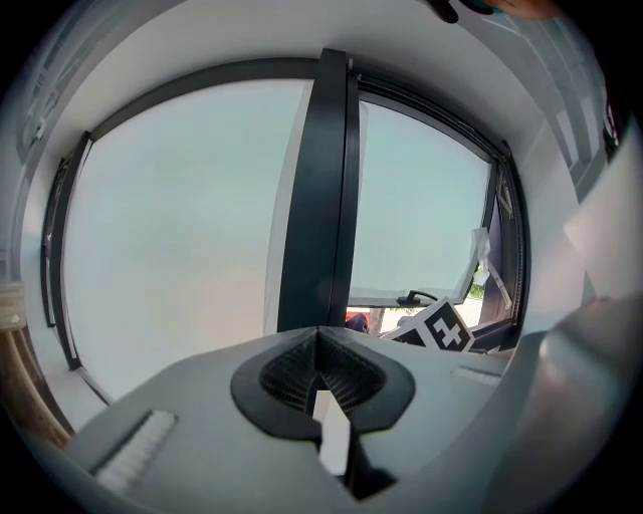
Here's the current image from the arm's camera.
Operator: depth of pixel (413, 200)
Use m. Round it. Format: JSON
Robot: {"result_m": 0.51}
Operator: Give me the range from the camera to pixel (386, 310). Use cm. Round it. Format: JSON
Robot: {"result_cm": 60}
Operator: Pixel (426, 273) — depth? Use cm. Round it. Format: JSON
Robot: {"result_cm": 59}
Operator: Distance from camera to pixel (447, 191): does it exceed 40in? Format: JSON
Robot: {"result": false}
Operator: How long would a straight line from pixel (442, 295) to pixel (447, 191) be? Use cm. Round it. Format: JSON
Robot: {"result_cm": 50}
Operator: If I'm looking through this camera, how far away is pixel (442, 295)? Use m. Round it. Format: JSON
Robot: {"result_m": 0.63}
